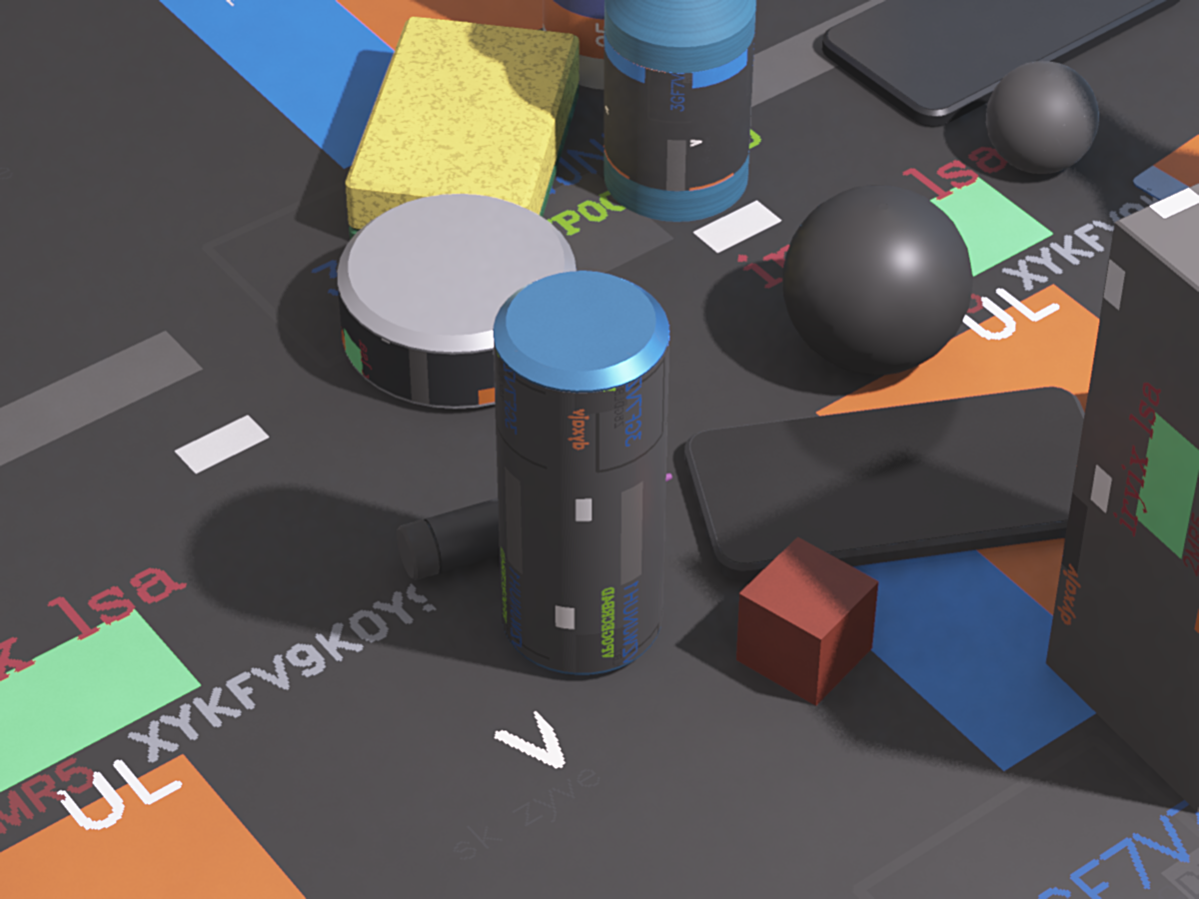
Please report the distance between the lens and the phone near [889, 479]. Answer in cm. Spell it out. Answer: one hundred four centimetres
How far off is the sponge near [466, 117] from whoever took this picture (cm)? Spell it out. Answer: one hundred fifteen centimetres
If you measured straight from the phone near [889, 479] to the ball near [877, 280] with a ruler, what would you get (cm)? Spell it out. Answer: seven centimetres
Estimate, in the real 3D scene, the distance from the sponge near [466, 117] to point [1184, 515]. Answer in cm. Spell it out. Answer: thirty-seven centimetres
